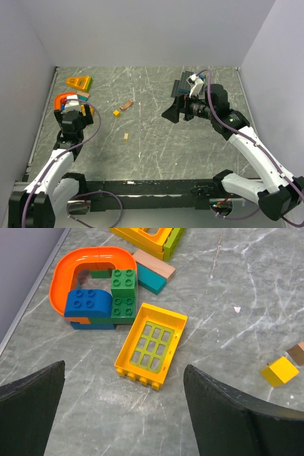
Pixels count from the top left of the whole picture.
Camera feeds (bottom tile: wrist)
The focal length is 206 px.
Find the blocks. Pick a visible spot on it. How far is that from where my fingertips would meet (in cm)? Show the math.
Where the fingertips would meet: pixel (123, 367), depth ≈ 14.9 cm
Blocks: pixel (99, 299), depth ≈ 26.7 cm
Ahead = object depth - fingertip depth = 26.7 - 14.9 = 11.8 cm
Right of the fingertips ≈ -3.5 cm
Down from the fingertips ≈ -7.4 cm
Distance = √(ahead² + right² + down²) = √(11.8² + (-3.5)² + (-7.4)²) = 14.4 cm
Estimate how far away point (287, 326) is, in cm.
28.9
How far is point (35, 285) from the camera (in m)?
0.378
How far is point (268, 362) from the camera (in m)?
0.273
